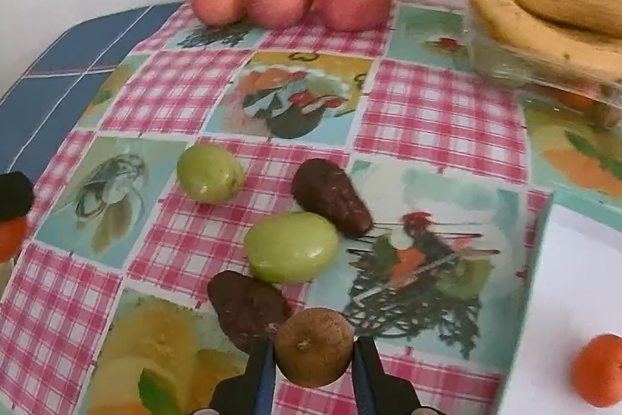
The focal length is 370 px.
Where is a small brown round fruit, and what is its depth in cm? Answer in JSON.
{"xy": [312, 343], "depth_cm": 11.1}
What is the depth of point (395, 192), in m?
0.232
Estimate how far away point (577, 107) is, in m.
0.244
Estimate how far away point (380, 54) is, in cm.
30.5
